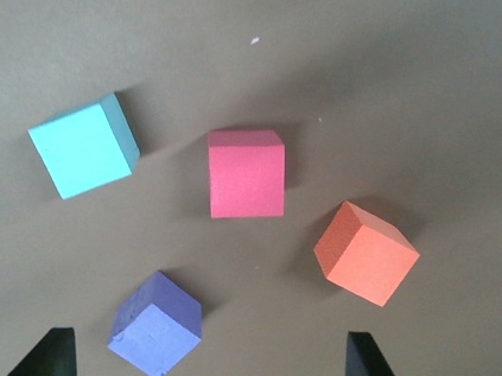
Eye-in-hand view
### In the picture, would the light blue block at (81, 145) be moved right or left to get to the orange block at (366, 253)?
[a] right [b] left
a

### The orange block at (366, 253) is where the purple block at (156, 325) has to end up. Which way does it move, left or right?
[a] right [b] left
a

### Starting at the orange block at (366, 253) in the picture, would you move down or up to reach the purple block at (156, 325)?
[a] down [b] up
a

